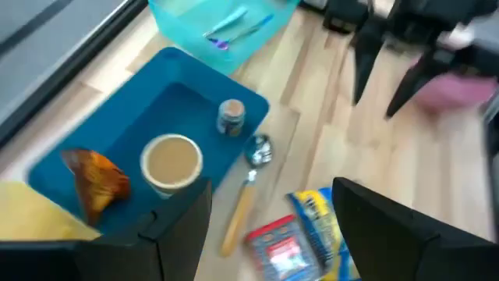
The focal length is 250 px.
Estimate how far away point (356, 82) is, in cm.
30.1
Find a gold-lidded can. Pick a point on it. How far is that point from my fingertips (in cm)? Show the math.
Where the fingertips would meet: pixel (275, 187), depth ≈ 11.0 cm
Gold-lidded can: pixel (231, 109), depth ≈ 35.7 cm
Ahead = object depth − fingertip depth = 35.7 − 11.0 = 24.7 cm
Right of the fingertips ≈ -3.9 cm
Down from the fingertips ≈ -6.6 cm
Straight-line distance = √(ahead² + right² + down²) = √(24.7² + (-3.9)² + (-6.6)²) = 25.9 cm
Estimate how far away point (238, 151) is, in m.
0.394
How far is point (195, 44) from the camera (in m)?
0.435
